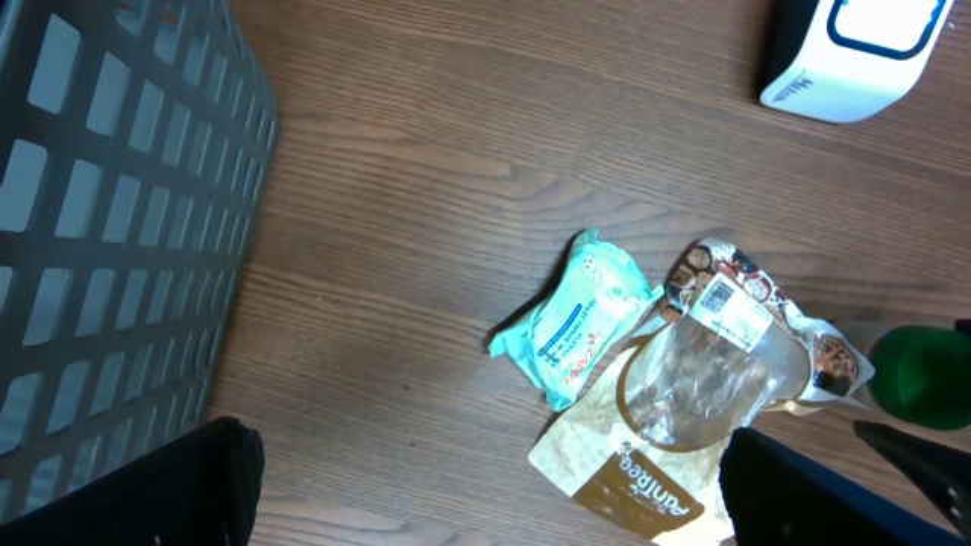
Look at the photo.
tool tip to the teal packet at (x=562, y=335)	26.4 centimeters
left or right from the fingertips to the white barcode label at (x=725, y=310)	right
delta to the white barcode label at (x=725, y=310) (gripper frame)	right 17.4 centimeters, down 10.9 centimeters and forward 24.1 centimeters
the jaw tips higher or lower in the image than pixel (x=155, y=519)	higher
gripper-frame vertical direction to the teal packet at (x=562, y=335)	down
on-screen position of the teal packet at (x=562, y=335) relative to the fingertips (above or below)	above
